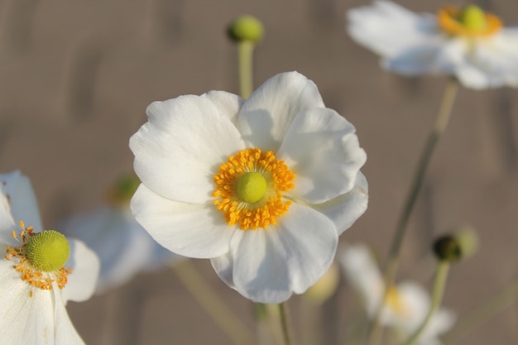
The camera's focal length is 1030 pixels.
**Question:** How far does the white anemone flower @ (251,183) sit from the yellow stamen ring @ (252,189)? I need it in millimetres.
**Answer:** That's roughly 2 mm.

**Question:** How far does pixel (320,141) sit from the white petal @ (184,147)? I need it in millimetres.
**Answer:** That's roughly 39 mm.

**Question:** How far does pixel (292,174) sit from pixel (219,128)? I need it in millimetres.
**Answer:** That's roughly 26 mm.

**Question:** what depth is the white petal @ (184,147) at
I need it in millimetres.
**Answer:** Its depth is about 296 mm.

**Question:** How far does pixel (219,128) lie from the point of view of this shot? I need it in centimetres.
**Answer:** Looks like 29.5 cm.

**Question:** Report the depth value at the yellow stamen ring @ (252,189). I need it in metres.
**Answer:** About 0.302 m.

